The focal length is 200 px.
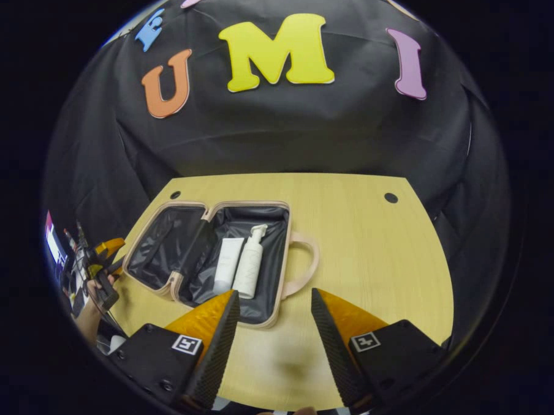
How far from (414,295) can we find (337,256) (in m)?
0.232

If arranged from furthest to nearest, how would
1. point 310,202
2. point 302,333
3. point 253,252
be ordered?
1. point 310,202
2. point 253,252
3. point 302,333

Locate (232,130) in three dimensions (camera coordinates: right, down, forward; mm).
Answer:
(-169, -343, 720)

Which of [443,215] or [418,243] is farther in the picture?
[443,215]

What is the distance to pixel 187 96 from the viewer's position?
588mm

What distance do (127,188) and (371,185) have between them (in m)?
1.015

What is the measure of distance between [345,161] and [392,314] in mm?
647

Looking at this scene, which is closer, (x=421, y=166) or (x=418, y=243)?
(x=418, y=243)

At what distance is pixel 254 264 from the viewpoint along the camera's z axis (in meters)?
0.429

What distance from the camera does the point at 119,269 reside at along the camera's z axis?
1.298ft

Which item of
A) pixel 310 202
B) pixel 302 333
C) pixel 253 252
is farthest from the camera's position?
pixel 310 202

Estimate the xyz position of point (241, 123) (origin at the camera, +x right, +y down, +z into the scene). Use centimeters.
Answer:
(-12.9, -36.5, 69.6)

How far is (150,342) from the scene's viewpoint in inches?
2.21

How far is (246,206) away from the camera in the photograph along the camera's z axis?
0.548 m

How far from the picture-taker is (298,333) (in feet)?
1.068

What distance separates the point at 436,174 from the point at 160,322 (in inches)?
46.66

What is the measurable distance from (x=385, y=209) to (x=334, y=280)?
326 millimetres

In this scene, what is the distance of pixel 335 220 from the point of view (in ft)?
1.854

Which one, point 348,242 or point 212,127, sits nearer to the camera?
point 348,242

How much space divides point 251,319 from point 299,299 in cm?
11.7

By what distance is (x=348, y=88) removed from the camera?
54.7 centimetres

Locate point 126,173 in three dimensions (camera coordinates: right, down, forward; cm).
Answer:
(-64.0, -18.2, 67.4)

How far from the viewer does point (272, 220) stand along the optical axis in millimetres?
553
